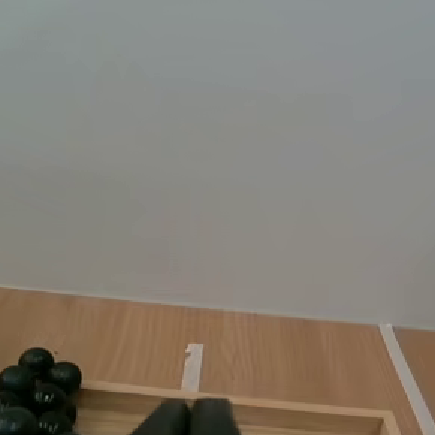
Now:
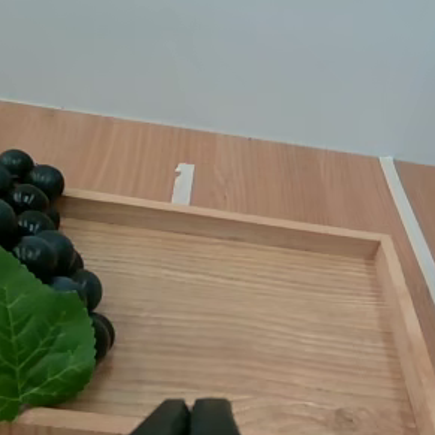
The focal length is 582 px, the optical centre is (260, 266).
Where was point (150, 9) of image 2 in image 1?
[160, 207]
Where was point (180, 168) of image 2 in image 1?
[189, 349]
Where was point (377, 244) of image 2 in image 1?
[380, 421]
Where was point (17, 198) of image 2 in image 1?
[38, 397]
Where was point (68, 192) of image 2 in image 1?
[84, 384]
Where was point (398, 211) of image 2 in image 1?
[400, 381]
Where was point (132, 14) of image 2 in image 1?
[145, 212]
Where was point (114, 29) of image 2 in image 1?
[128, 225]
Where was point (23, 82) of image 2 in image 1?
[45, 273]
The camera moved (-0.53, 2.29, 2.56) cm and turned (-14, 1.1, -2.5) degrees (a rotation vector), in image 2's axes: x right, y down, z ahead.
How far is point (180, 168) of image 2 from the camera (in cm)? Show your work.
Same point in image 1: (189, 349)
Lens distortion: small
With the camera's turn undone = (189, 349) rotated by (14, -1.1, 2.5) degrees = (177, 203)
Disparity in y = 203 − 168 = 35 px
Pixels from centre = 203 − 266 = -63 px
Depth = (focal length × move down − pixels from centre × move ahead) ÷ disparity = (582 × 2.29 − (-63) × 2.56) ÷ 35 = (1332.78 − (-161.28)) ÷ 35 = 1494.06 ÷ 35 = 42.7 cm
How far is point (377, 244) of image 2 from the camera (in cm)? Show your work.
Same point in image 1: (380, 421)
Lens distortion: small
With the camera's turn undone = (380, 421) rotated by (14, -1.1, 2.5) degrees = (361, 280)
Disparity in y = 280 − 244 = 36 px
Pixels from centre = 280 − 266 = 14 px
Depth = (focal length × move down − pixels from centre × move ahead) ÷ disparity = (582 × 2.29 − 14 × 2.56) ÷ 36 = (1332.78 − 35.84) ÷ 36 = 1296.94 ÷ 36 = 36.0 cm
